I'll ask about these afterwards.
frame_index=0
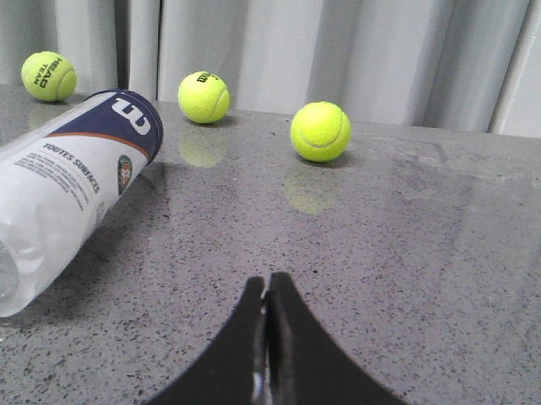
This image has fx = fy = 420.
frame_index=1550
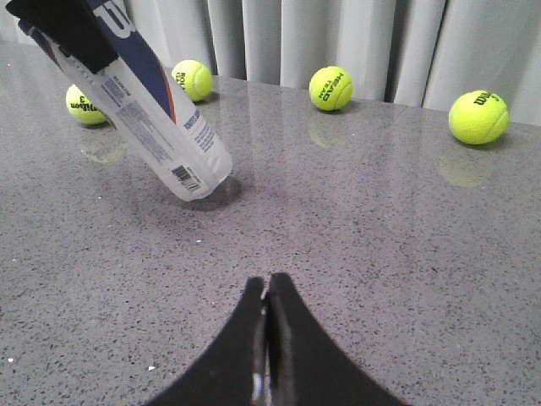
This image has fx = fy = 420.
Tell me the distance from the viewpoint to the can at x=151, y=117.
36.7 centimeters
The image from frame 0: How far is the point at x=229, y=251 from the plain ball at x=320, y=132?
19.6 centimeters
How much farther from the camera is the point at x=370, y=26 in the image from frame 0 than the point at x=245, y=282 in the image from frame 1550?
26.1 centimeters
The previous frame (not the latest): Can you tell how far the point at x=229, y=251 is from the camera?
29.0 centimeters
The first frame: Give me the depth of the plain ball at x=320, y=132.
43.5 centimeters
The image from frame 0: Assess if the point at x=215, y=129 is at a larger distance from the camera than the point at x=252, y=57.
no
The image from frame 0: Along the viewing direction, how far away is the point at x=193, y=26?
60.5 centimeters
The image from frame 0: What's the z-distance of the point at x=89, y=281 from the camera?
24.7 centimeters
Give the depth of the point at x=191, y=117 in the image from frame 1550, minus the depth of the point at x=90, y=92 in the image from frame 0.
-24.5 centimeters
